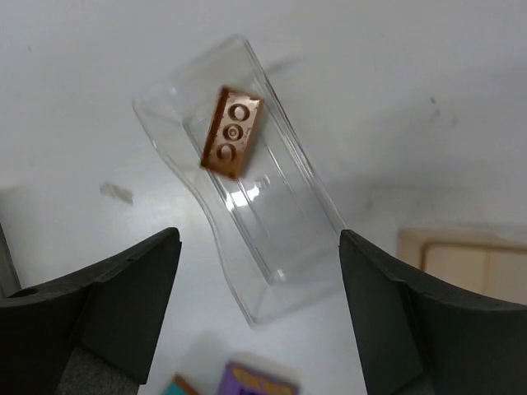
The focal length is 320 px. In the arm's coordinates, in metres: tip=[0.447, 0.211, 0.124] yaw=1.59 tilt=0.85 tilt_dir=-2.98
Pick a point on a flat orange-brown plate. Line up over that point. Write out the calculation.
Flat orange-brown plate: at (232, 132)
Spot straight below the gripper: (284, 216)
Offset right in the picture ≈ -0.037 m
Offset up in the picture ≈ 0.063 m
Picture right, in the arm's axes = (cos(yaw), sin(yaw)) = (cos(1.59), sin(1.59)) = (-0.019, 1.000)
Picture up, in the arm's axes = (-sin(yaw), cos(yaw)) = (-1.000, -0.019)
Move = offset right * picture right + offset up * picture up = -0.037 * (-0.019, 1.000) + 0.063 * (-1.000, -0.019) = (-0.062, -0.038) m
New position = tip + move = (0.447, 0.211) + (-0.062, -0.038) = (0.385, 0.173) m
Length of the move = sqrt((-0.062)^2 + (-0.038)^2) = 0.073 m
Already lined up (within 0.02 m)? 0.073 >= 0.02, so no
